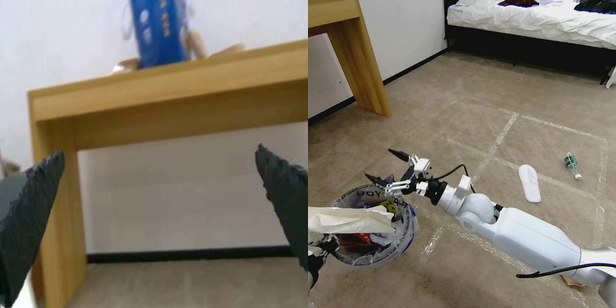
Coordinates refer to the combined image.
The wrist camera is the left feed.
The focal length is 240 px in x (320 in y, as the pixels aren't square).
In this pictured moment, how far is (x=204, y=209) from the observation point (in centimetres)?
143.4

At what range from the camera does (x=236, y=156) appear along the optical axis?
140.9cm

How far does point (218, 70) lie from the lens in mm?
966

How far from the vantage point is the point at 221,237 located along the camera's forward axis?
1.423 meters

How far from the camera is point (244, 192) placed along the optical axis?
4.622 ft

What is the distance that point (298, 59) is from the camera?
3.136 ft

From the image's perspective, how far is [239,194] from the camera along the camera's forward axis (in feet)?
4.632

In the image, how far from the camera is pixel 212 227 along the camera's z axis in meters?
1.429

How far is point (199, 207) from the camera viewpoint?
4.718ft
